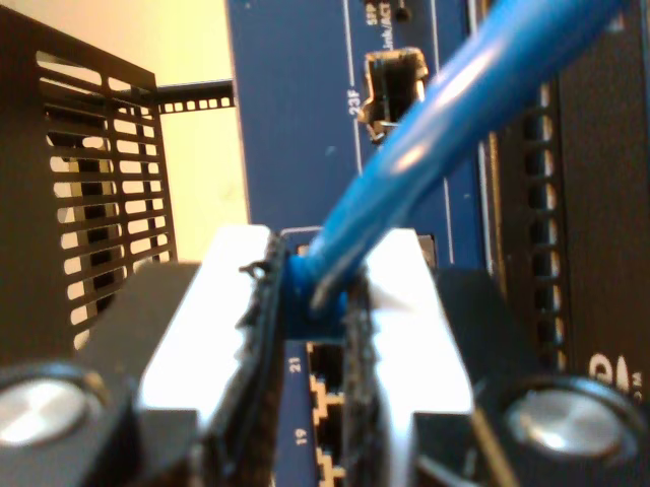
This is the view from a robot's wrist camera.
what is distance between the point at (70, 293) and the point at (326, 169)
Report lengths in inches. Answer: 11.4 in
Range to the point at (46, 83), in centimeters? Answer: 36.4 cm
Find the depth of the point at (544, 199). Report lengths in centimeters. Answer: 10.6 cm
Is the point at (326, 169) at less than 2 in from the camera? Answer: no
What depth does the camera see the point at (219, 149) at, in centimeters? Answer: 160.9 cm
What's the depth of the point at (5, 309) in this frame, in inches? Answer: 11.7 in
